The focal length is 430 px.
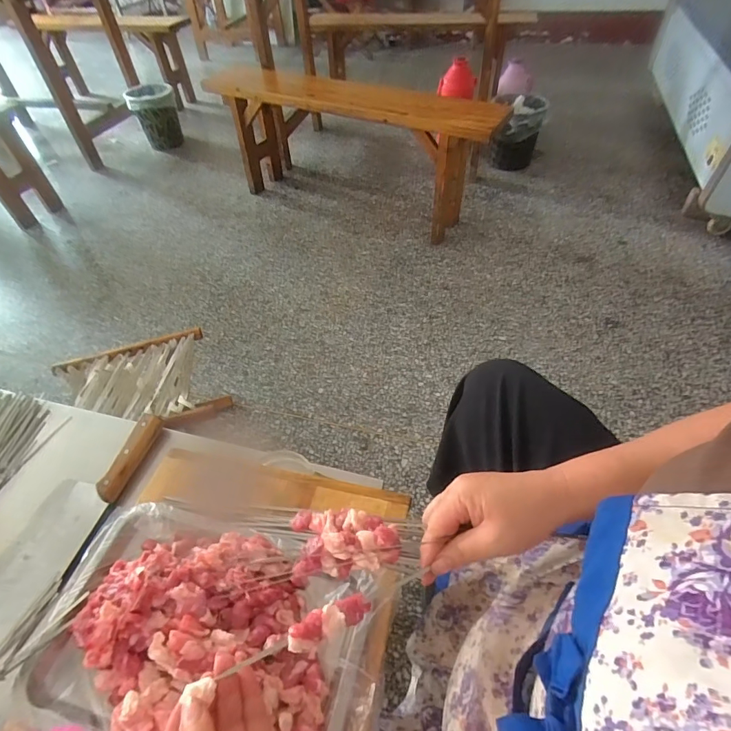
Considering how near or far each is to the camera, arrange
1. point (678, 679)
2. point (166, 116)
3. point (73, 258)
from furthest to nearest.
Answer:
point (166, 116)
point (73, 258)
point (678, 679)

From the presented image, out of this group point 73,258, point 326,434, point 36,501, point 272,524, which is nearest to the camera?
point 272,524

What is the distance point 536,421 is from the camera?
561mm

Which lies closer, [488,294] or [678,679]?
[678,679]

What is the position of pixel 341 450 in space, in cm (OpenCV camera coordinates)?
(-6.2, 21.6, 109.7)

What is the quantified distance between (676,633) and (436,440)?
93.0 centimetres

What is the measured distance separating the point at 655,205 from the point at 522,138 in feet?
2.062

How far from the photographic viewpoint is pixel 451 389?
47.44 inches

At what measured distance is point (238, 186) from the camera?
200.5cm

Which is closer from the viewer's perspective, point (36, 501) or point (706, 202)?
point (36, 501)

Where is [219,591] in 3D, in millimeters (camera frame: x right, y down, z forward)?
(-144, 223, 426)

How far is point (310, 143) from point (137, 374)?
72.96 inches

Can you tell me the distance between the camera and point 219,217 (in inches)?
74.40

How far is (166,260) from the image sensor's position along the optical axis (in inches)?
66.09

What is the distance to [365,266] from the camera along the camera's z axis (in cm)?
158.5

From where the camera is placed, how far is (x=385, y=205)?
1.890 metres

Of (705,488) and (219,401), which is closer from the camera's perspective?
(705,488)

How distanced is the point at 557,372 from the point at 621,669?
3.731ft

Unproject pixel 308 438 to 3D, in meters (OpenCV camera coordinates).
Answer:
(-0.150, 0.189, 1.126)

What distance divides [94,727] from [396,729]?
0.279 metres

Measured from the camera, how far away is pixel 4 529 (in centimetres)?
53.7

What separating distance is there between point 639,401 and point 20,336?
191.4 centimetres

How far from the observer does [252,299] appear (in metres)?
1.499
